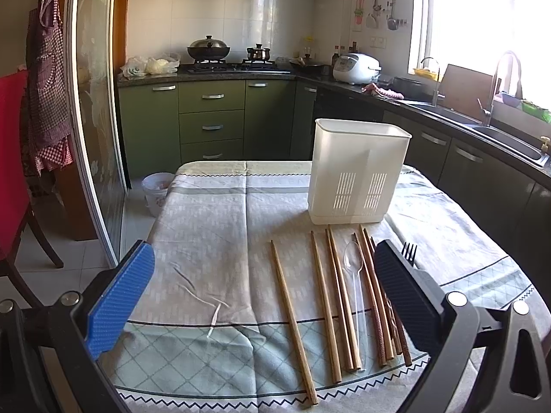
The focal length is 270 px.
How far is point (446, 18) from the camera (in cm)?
125.4
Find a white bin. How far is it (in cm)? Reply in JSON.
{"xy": [156, 184], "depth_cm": 160.5}
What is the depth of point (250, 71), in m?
1.772
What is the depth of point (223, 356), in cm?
20.8
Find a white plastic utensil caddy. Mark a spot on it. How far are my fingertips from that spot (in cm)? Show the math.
Where the fingertips would meet: at (262, 239), depth ~ 13.1 cm
White plastic utensil caddy: at (357, 156), depth ~ 35.7 cm
Ahead = object depth - fingertip depth = 35.7 - 13.1 = 22.6 cm
Right of the fingertips ~ 13.3 cm
Down from the fingertips ~ -5.3 cm
Total distance = sqrt(ahead**2 + right**2 + down**2) = sqrt(22.6**2 + 13.3**2 + (-5.3)**2) = 26.8 cm
